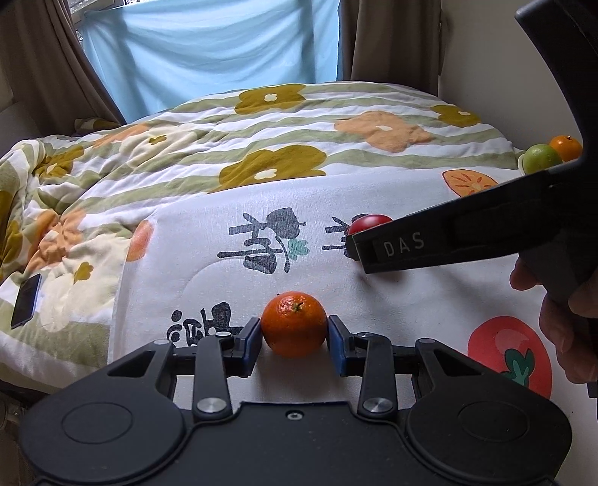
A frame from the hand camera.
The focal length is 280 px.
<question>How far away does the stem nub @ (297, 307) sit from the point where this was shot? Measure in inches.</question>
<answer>The camera is 5.3 in from the stem nub @ (297, 307).</answer>
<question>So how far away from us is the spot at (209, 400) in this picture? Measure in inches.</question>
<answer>Roughly 2.4 in from the viewpoint.</answer>
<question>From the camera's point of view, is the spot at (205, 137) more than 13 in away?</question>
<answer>yes</answer>
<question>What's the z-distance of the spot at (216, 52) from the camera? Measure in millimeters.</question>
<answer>Roughly 1111 mm from the viewpoint.</answer>
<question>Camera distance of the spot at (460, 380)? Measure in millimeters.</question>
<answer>The depth is 64 mm.</answer>
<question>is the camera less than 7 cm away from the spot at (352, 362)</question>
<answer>no</answer>
